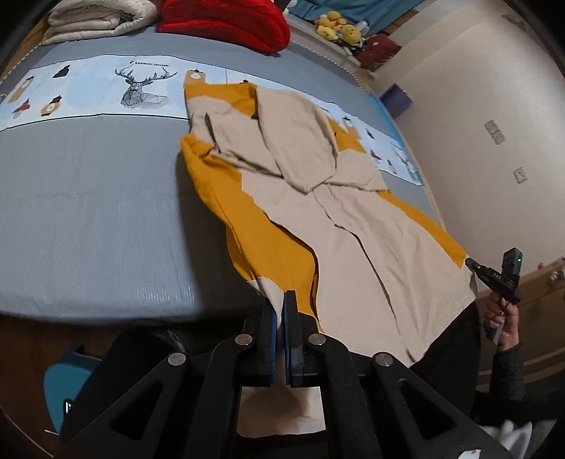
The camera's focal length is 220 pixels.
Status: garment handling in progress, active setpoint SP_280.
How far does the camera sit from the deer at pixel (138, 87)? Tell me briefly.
Roughly 33.3 cm.
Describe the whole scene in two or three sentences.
A beige and orange garment is spread over a grey surface and hangs off its near edge, with black grippers holding it at the front and on the right. A pale printed strip runs across the surface, with red and cream folded fabric behind it. A plain light wall with outlets is on the right.
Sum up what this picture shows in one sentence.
A beige and orange garment lies over the edge of a grey surface while a black gripper in the foreground and another hand-held one at the right hold parts of it.
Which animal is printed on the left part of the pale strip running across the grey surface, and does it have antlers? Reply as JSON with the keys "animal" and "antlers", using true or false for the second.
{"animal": "deer", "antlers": true}
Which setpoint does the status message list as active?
The active setpoint is SP_280.
